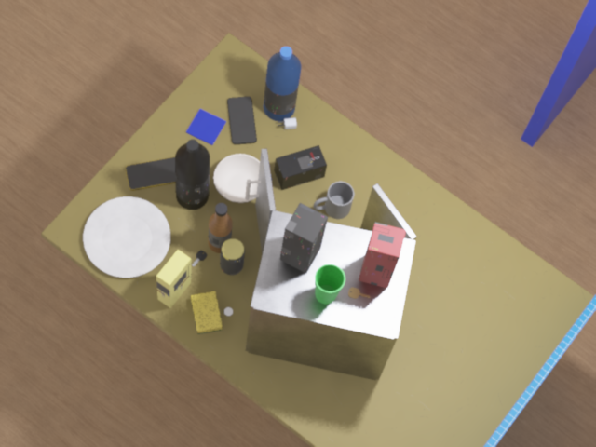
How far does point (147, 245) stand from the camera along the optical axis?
3.743 metres

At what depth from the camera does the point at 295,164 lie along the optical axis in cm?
377.7

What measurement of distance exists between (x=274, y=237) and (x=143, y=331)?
1084 millimetres

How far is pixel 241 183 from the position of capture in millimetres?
3828

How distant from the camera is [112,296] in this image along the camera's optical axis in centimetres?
439.7

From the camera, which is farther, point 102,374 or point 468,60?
point 468,60

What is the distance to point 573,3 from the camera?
4.913 meters

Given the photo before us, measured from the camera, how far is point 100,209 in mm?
3759

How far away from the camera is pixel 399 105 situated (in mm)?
4716

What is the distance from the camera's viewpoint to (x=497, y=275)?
3.785 meters

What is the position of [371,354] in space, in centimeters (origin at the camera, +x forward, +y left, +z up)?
(346.7, -17.7, -31.7)

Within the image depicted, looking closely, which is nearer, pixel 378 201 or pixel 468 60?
pixel 378 201

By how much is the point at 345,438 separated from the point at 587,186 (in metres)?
1.495

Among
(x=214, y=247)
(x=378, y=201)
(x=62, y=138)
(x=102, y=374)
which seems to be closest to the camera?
(x=378, y=201)

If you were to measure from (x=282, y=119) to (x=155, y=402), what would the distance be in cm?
97.9

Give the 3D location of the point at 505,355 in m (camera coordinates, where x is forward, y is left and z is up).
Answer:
(3.702, -0.535, -0.340)

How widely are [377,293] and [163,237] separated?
2.196 ft
